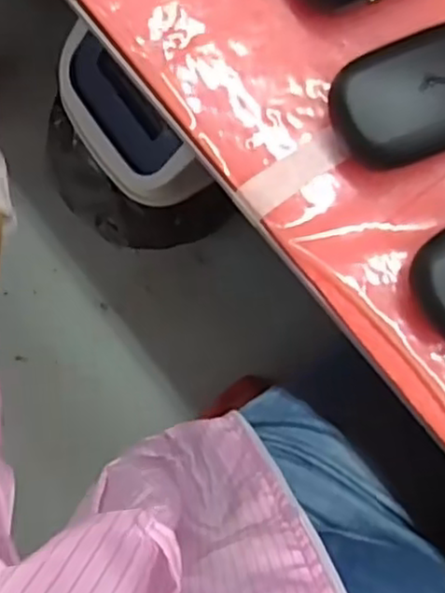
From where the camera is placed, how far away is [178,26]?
1.229 ft

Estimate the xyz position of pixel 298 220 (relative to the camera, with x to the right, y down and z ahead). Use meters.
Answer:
(0.038, -0.039, 0.357)

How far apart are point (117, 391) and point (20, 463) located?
193 millimetres

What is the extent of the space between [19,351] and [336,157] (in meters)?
0.877

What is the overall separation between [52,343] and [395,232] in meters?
0.867

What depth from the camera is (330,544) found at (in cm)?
41.6

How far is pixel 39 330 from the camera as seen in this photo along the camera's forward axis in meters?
1.129

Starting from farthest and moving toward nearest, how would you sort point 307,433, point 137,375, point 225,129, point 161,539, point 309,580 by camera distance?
point 137,375 → point 307,433 → point 225,129 → point 309,580 → point 161,539

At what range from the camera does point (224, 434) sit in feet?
1.653

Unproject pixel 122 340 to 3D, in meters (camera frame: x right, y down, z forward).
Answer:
(-0.162, 0.072, 1.120)

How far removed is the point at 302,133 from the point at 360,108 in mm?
40

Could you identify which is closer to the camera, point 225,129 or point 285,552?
point 285,552

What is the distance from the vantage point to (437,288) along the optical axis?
0.315m

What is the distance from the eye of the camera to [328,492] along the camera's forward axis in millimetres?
465

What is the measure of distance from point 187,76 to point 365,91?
9.7 cm

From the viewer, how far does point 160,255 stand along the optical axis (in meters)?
1.093

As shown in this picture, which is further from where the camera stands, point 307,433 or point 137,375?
point 137,375

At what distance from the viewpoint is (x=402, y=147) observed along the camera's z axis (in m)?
0.333

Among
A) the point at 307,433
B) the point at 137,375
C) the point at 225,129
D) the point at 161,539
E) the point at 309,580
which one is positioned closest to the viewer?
the point at 161,539

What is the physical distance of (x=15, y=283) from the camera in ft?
3.687

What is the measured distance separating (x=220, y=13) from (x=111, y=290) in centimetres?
77.8

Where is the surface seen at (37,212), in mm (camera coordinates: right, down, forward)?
(-302, -138, 1128)

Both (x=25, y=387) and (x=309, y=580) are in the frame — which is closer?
(x=309, y=580)
